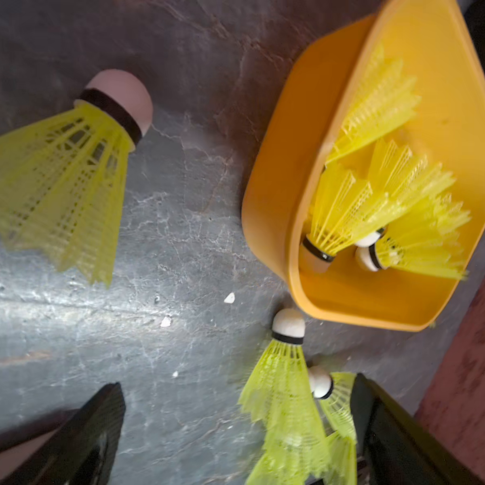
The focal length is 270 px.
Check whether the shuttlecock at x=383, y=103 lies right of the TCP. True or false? True
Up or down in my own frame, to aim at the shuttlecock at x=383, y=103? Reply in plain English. Should be up.
